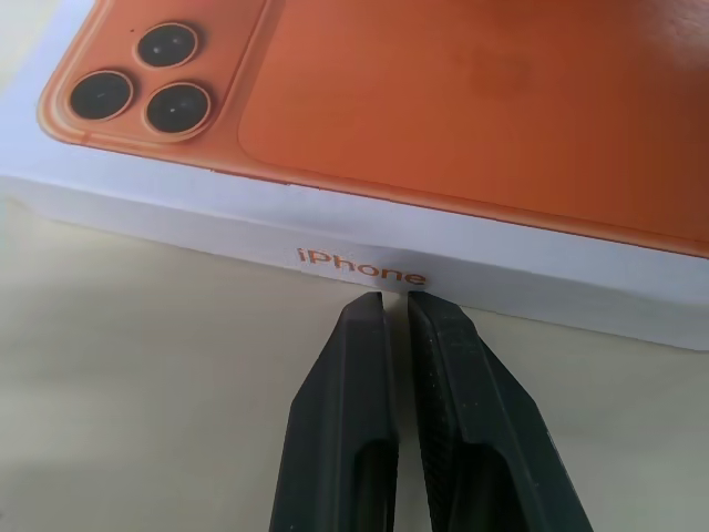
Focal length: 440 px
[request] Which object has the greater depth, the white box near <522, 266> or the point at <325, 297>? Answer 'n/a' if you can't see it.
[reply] the point at <325, 297>
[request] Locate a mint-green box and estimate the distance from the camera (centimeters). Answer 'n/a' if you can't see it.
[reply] n/a
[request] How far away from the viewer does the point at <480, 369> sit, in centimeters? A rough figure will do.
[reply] approximately 7 centimetres
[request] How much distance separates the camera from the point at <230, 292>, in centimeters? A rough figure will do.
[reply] approximately 10 centimetres
